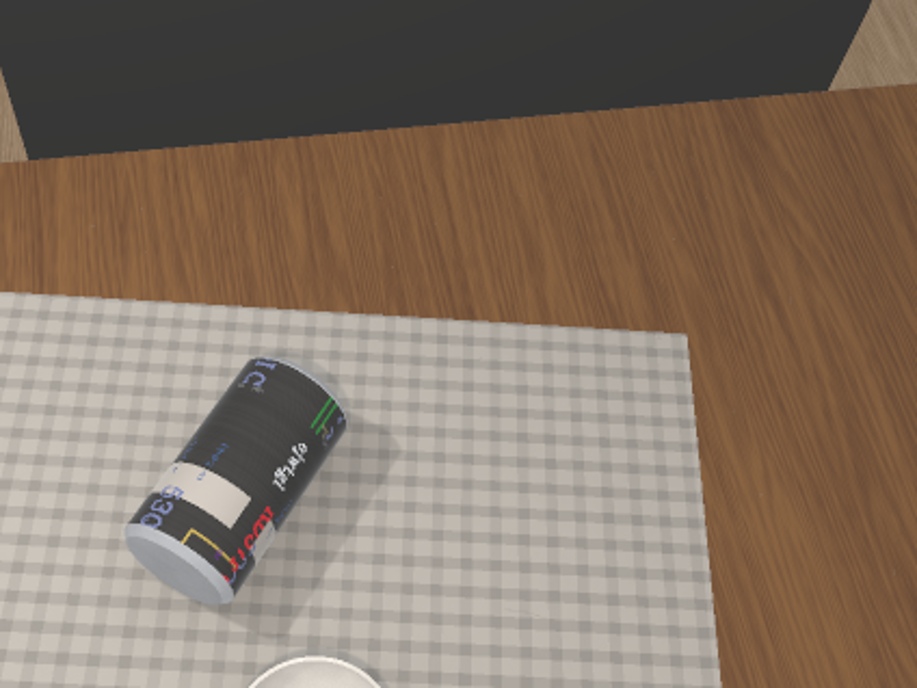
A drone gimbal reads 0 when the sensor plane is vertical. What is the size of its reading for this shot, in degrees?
58 deg
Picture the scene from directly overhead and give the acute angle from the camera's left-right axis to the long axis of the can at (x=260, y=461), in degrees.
62 deg
